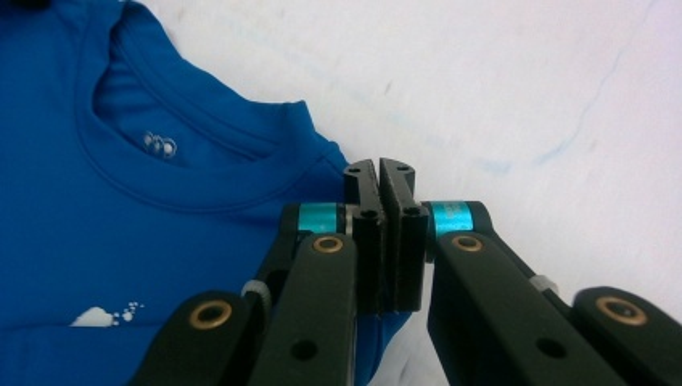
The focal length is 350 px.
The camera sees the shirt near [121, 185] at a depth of 0.129 m.
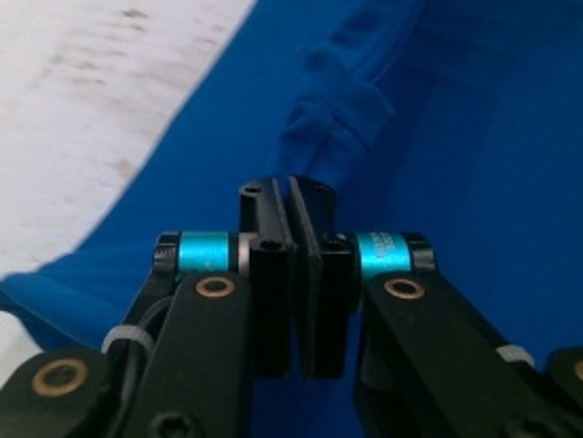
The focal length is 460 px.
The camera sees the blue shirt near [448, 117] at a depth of 0.204 m.
